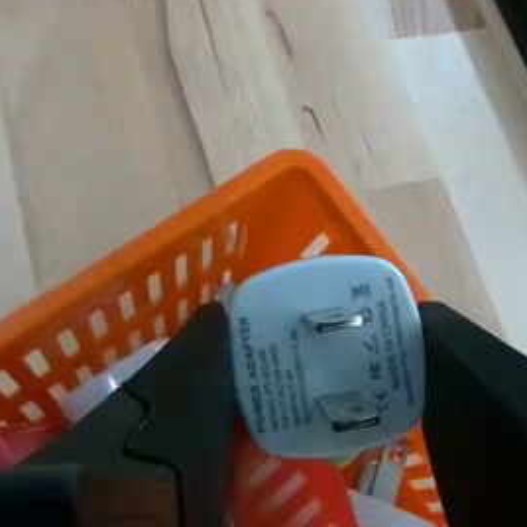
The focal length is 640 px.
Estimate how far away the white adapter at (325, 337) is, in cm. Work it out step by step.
Physical span ≈ 3.0 cm
Endpoints: (312, 257), (345, 457)
Apparent span = √((345 − 312)² + (457 − 257)²) = 203 px
Depth = focal length × physical span / apparent span = 640 × 3.0 / 203 = 9.5 cm
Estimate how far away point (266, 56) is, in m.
0.219
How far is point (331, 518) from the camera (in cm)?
11.9
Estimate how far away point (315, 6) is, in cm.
23.1
